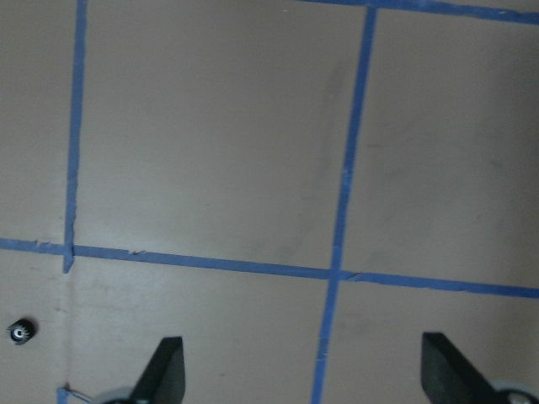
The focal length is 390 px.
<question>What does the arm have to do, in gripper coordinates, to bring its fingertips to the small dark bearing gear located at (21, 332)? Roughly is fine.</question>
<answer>left 25 cm, down 9 cm and forward 20 cm</answer>
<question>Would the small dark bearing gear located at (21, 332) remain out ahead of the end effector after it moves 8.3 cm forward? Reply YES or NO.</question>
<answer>YES</answer>
